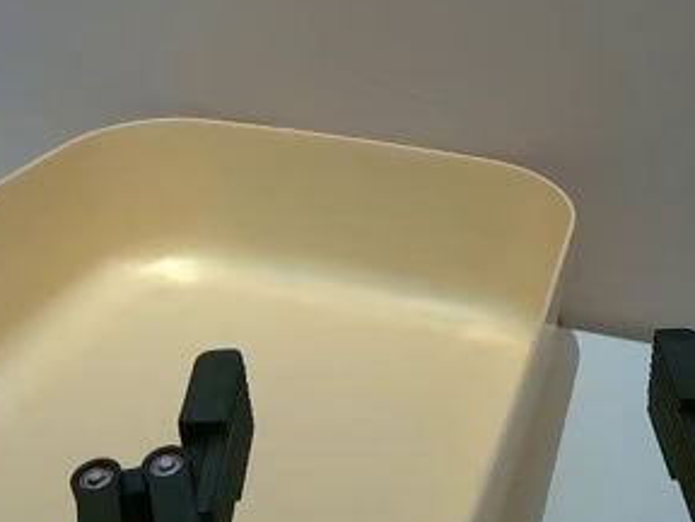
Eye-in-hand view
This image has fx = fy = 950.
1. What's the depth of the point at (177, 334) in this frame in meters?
0.463 m.
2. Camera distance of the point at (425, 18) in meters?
0.413 m.
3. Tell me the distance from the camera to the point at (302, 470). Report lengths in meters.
0.385 m.
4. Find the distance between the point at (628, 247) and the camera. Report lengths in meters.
0.432 m.
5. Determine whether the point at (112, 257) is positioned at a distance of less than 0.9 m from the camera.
Yes.
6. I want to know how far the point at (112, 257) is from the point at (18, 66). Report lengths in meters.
0.117 m.
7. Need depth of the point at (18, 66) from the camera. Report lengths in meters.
0.514 m.
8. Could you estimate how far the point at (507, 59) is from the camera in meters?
0.408 m.
